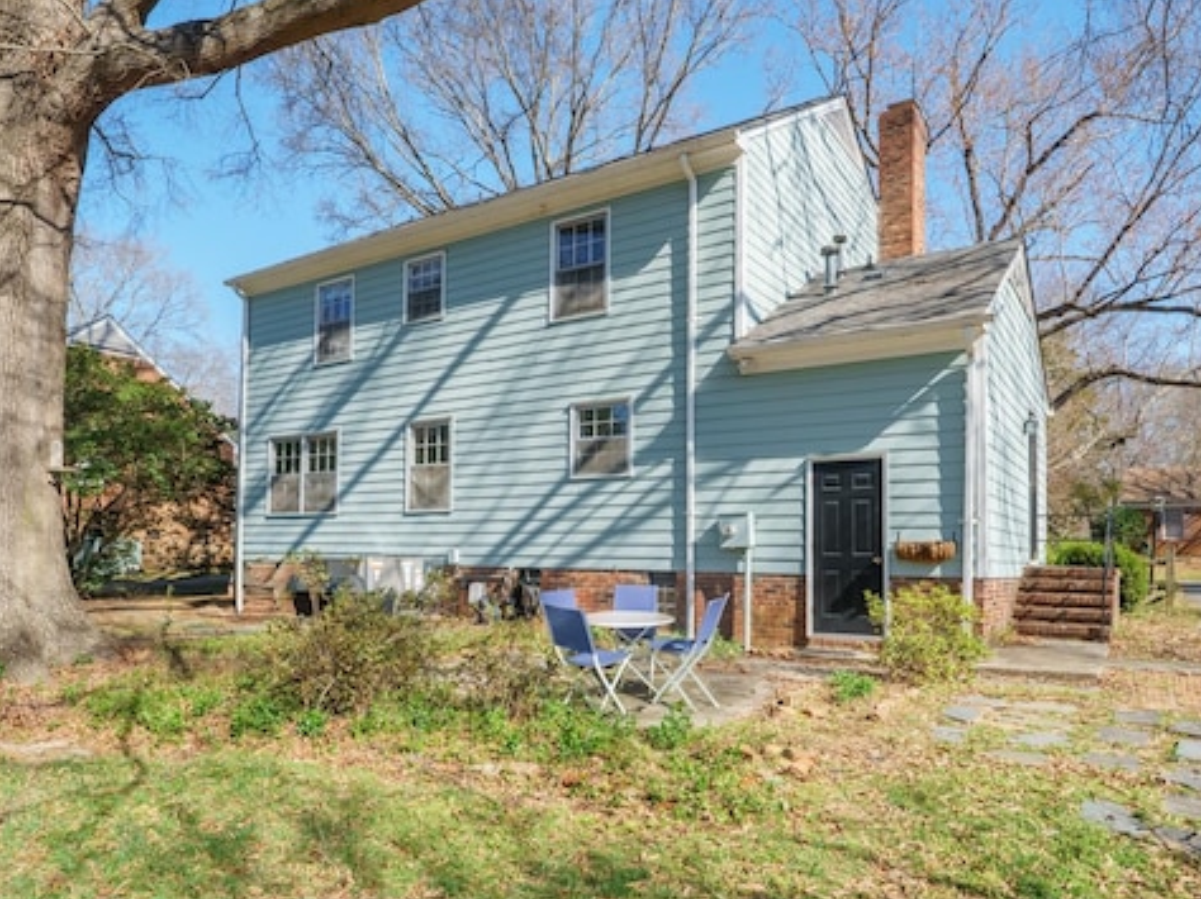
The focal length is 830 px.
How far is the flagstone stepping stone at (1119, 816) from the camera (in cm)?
408.6
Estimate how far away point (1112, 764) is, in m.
5.039
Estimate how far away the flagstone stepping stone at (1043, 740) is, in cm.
554.3
